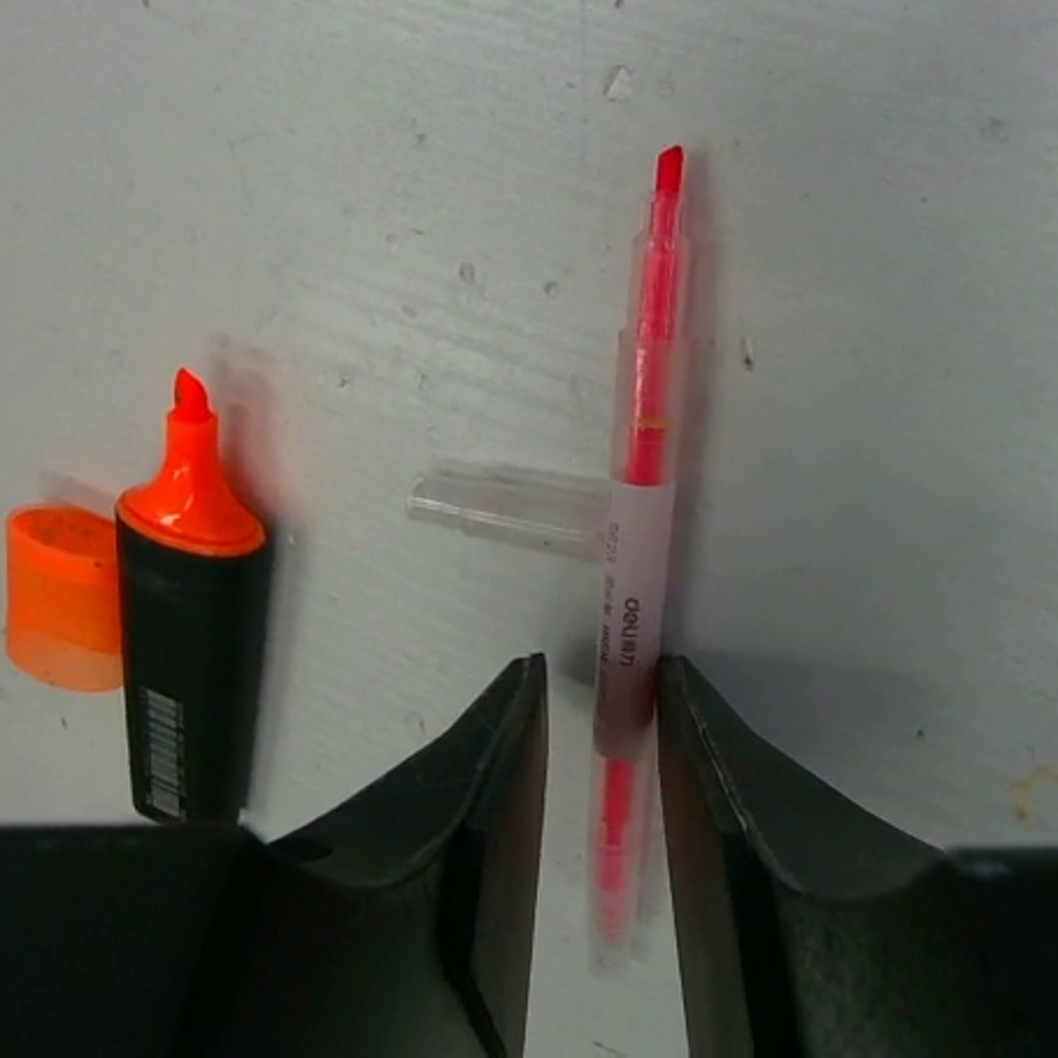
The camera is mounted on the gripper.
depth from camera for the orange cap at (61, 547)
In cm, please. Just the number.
16.7
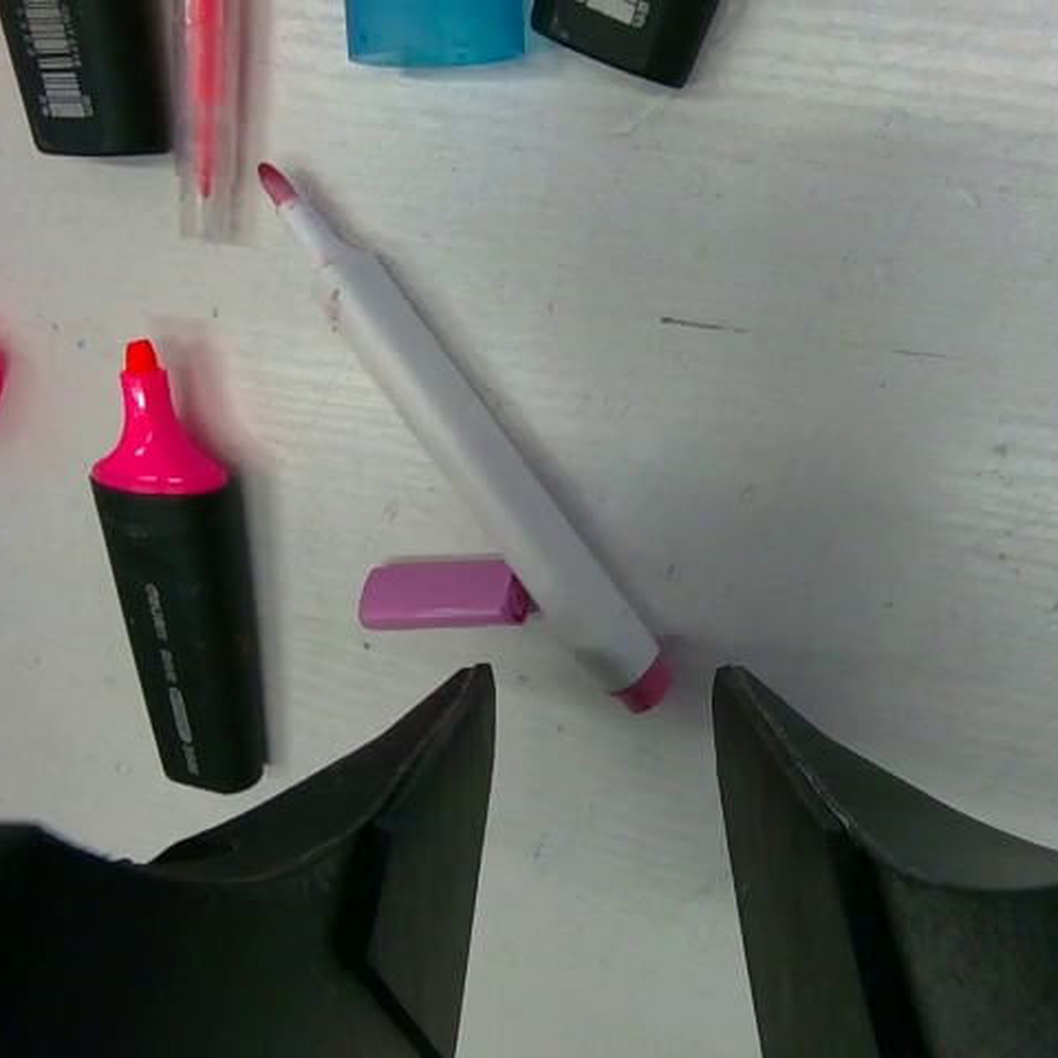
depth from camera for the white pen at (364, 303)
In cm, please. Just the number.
14.8
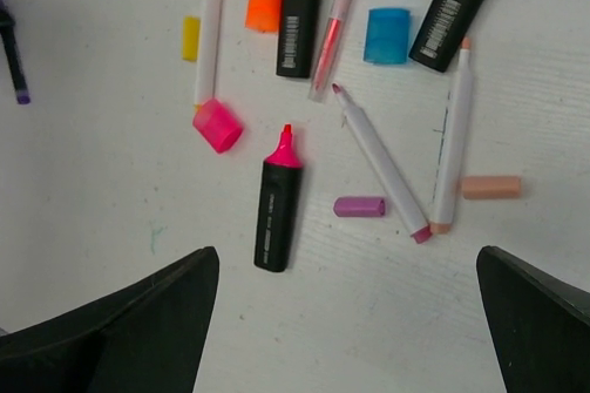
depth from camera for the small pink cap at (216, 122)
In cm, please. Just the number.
32.1
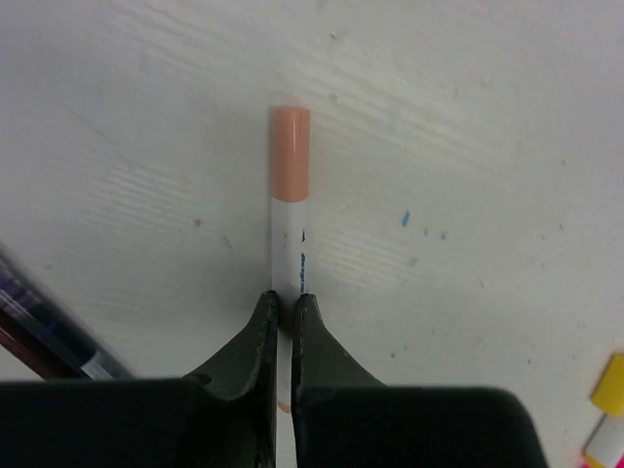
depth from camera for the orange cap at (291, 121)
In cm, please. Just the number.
12.3
